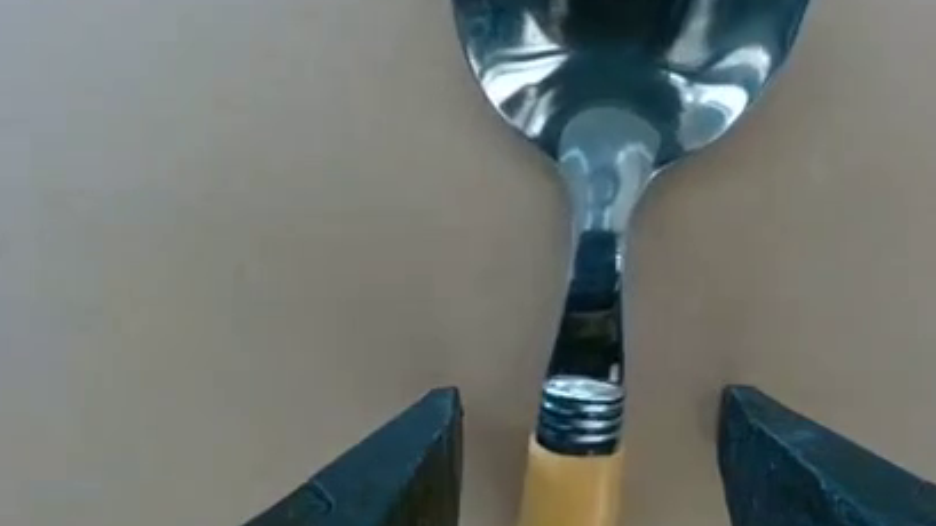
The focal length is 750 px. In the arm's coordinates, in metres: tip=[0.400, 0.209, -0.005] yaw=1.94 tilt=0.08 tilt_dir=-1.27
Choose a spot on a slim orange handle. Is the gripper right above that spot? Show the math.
Slim orange handle: pixel (575, 513)
Where the gripper would land: (609, 435)
Error right in the image ≈ -0.005 m
Error up in the image ≈ -0.009 m
Image right, in the arm's axes = (cos(yaw), sin(yaw)) = (cos(1.94), sin(1.94)) = (-0.361, 0.933)
Image up, in the arm's axes = (-sin(yaw), cos(yaw)) = (-0.933, -0.361)
Move = error right × image right + error up × image up = -0.005 × (-0.361, 0.933) + (-0.009) × (-0.933, -0.361) = (0.010, -0.001) m
Target = tip + move = (0.400, 0.209) + (0.010, -0.001) = (0.410, 0.208) m
Distance to move = √(0.010² + (-0.001)²) = 0.010 m
Lined up (within 0.02 m)? 0.010 < 0.02, so yes
